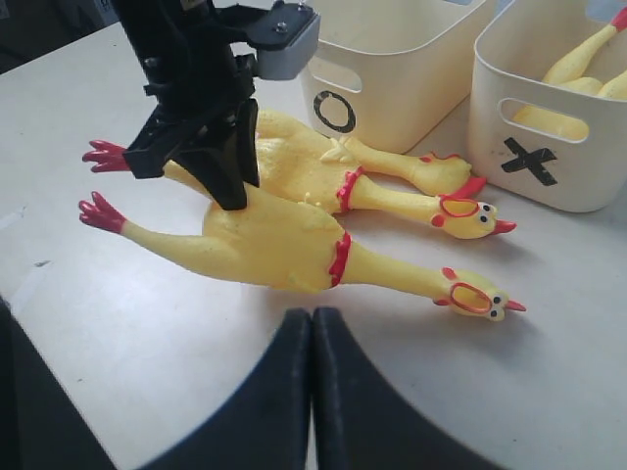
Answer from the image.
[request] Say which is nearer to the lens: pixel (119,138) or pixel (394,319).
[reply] pixel (394,319)
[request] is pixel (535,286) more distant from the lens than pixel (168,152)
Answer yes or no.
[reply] Yes.
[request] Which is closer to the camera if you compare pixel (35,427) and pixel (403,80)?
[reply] pixel (35,427)
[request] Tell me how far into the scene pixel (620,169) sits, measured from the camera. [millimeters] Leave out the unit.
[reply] 445
